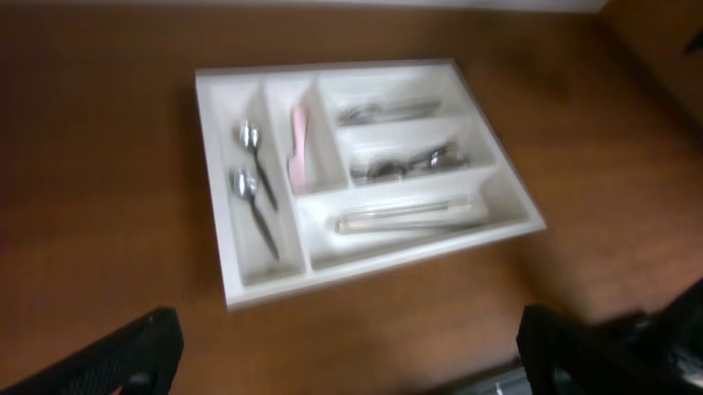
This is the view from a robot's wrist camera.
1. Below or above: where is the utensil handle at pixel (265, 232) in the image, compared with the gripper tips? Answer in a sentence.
The utensil handle at pixel (265, 232) appears above the gripper tips in the image.
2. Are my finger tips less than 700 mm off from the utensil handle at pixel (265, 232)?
yes
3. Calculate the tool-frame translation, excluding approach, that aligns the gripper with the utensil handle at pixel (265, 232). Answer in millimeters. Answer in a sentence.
In gripper coordinates, pointing the fingers straight at the utensil handle at pixel (265, 232) calls for a shift of 114 mm to the left and 170 mm down.
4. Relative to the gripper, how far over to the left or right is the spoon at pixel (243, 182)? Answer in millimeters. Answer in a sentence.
The side-to-side move that centers the gripper on the spoon at pixel (243, 182) is 147 mm to the left.
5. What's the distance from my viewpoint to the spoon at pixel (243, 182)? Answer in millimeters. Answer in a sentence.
From where the picture was taken, the spoon at pixel (243, 182) is about 478 mm away.
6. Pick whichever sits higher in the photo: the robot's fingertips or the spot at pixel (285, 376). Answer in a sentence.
The robot's fingertips are higher in the photo.
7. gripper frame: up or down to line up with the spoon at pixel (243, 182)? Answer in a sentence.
In the gripper frame, the vertical direction toward the spoon at pixel (243, 182) is down.
